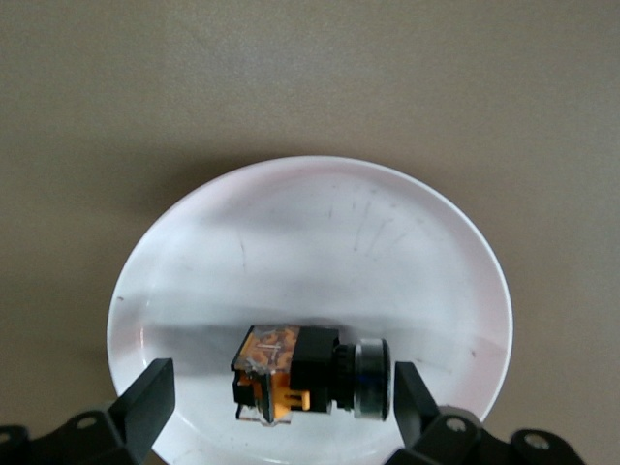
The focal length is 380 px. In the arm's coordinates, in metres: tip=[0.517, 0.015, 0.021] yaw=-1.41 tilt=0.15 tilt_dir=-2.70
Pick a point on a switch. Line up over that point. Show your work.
Switch: at (305, 384)
Spot straight below the gripper: (287, 370)
Error right in the image ≈ 0.007 m
Error up in the image ≈ 0.000 m
Image right, in the arm's axes = (cos(yaw), sin(yaw)) = (cos(-1.41), sin(-1.41)) = (0.160, -0.987)
Image up, in the arm's axes = (-sin(yaw), cos(yaw)) = (0.987, 0.160)
Move = error right × image right + error up × image up = 0.007 × (0.160, -0.987) + 0.000 × (0.987, 0.160) = (0.001, -0.007) m
Target = tip + move = (0.517, 0.015) + (0.001, -0.007) = (0.518, 0.008) m
Length of the move = √(0.001² + (-0.007)²) = 0.007 m
Lined up already (within 0.02 m)? 0.007 < 0.02, so yes
